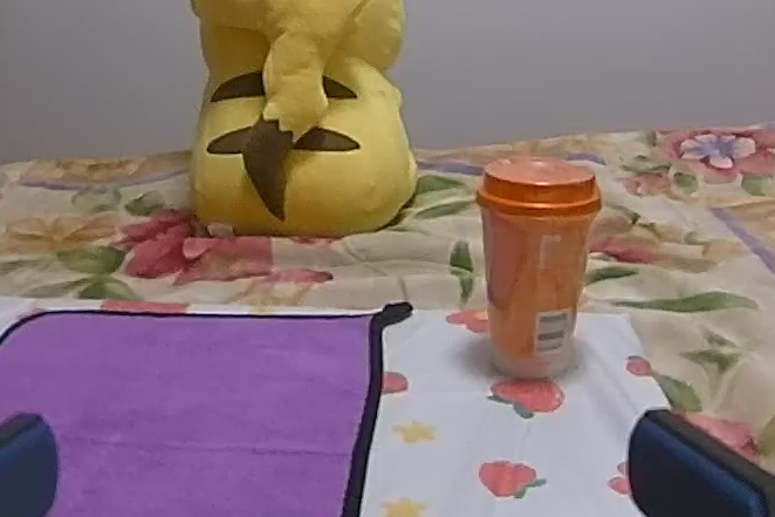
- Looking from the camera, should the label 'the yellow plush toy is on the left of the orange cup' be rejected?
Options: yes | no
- no
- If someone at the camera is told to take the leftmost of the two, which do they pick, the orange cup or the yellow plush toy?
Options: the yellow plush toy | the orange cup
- the yellow plush toy
